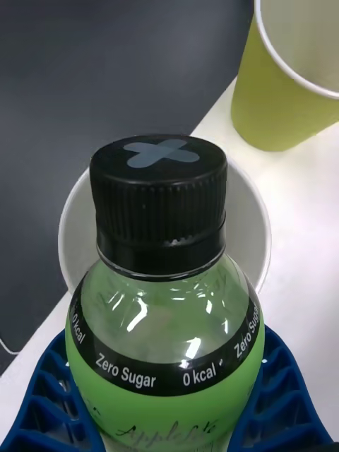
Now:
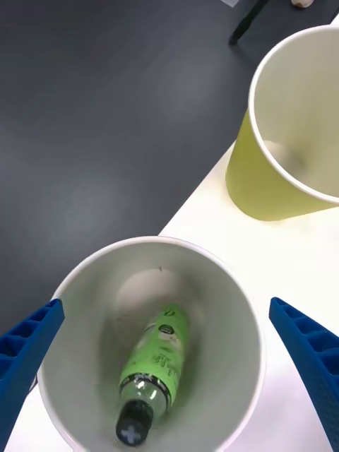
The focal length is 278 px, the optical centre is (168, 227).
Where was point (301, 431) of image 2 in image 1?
[301, 344]
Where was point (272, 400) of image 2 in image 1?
[276, 319]
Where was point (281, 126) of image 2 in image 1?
[286, 52]
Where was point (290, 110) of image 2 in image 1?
[296, 30]
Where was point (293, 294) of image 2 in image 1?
[296, 222]
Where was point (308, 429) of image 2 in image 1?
[308, 342]
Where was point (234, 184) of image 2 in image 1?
[239, 111]
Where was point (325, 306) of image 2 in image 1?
[327, 232]
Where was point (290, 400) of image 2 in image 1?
[292, 318]
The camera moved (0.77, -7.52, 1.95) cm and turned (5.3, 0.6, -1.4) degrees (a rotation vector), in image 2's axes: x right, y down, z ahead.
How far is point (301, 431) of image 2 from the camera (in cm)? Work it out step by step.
Match in image 1: (301, 344)
Lens distortion: small
With the camera's turn undone = (301, 344) rotated by (-5.3, -0.6, 1.4) degrees = (300, 378)
Shift in y = 378 − 431 = -53 px
Pixels from centre = 378 − 227 = 151 px
Depth = (focal length × move down − pixels from centre × move ahead) / shift = (278 × (-7.52) − 151 × 1.95) / (-53) = (-2090.56 − 294.45) / (-53) = -2385.01 / (-53) = 45.0 cm
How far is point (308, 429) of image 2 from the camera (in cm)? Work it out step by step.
Match in image 1: (308, 342)
Lens distortion: small
With the camera's turn undone = (308, 342) rotated by (-5.3, -0.6, 1.4) degrees = (307, 376)
Shift in y = 376 − 429 = -53 px
Pixels from centre = 376 − 227 = 149 px
Depth = (focal length × move down − pixels from centre × move ahead) / shift = (278 × (-7.52) − 149 × 1.95) / (-53) = (-2090.56 − 290.55) / (-53) = -2381.11 / (-53) = 44.9 cm
